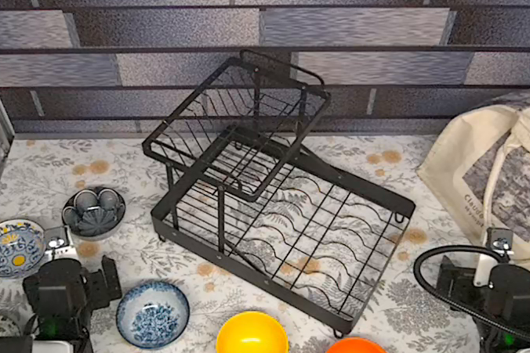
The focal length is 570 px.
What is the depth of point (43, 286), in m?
0.726
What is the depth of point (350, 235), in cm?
106.6
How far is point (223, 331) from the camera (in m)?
0.897
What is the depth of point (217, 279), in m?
1.014
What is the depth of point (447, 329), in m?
0.955
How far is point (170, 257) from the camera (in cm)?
104.2
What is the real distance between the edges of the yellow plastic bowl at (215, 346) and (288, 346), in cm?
11.5
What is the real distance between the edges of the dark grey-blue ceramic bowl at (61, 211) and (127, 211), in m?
0.123
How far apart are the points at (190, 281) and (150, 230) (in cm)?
13.1
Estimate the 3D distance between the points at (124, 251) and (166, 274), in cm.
9.6
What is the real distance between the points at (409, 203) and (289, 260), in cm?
24.3
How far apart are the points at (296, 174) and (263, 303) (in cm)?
29.7
